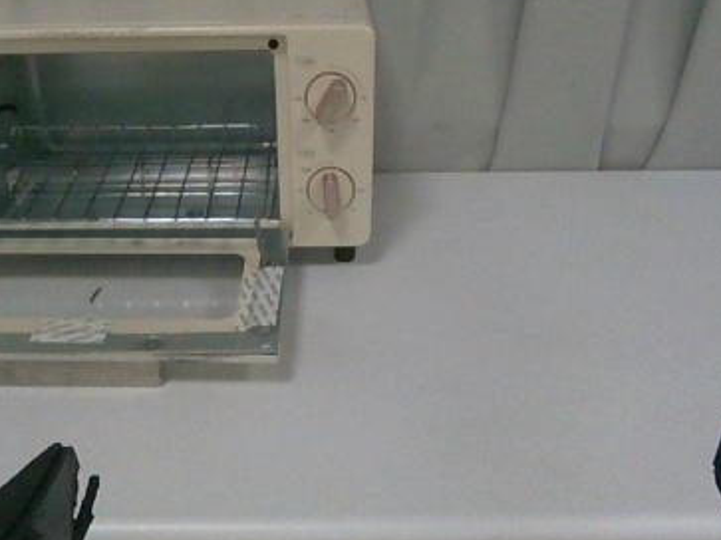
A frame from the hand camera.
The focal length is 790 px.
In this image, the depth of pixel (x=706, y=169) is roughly 85 cm.
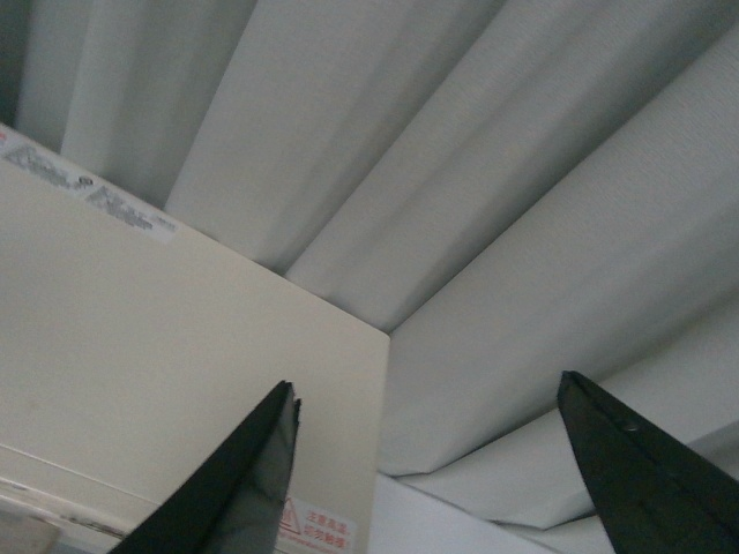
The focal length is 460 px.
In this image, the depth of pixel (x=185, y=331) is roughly 28 cm.
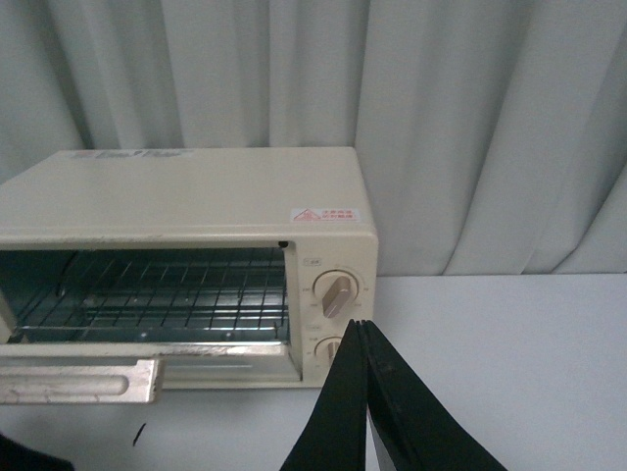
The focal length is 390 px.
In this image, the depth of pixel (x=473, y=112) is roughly 45 cm.
